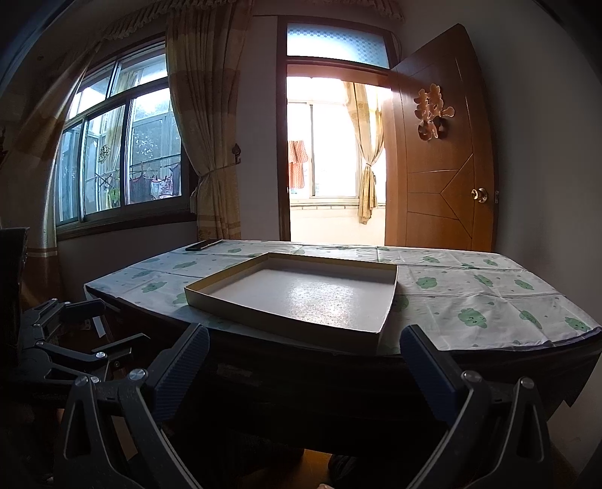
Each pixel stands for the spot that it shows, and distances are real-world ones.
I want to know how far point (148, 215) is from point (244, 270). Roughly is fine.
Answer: approximately 116 centimetres
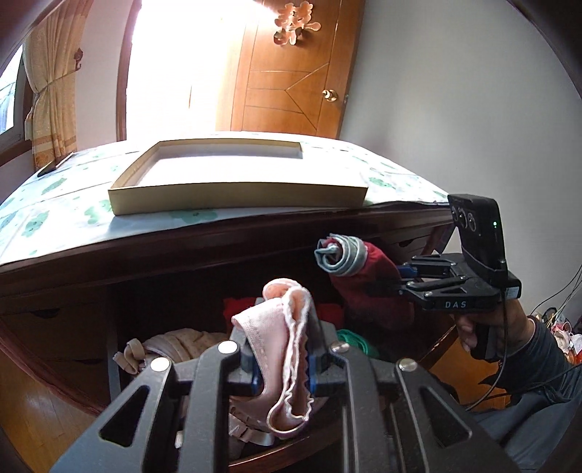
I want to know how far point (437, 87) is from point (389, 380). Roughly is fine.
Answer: approximately 107 centimetres
